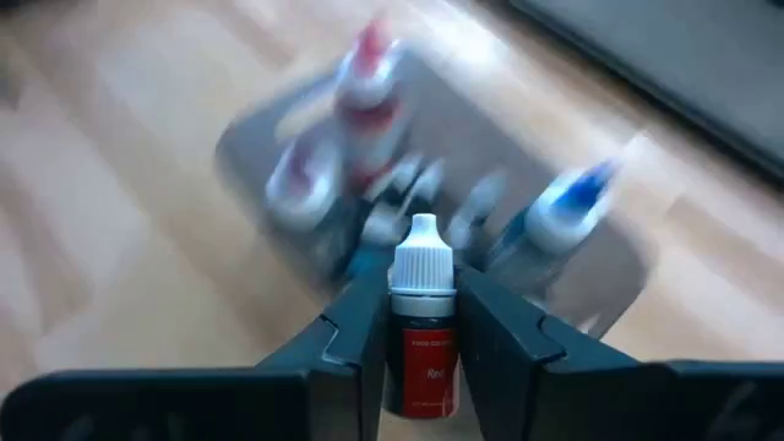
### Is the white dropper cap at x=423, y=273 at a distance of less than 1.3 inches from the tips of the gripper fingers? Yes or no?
yes

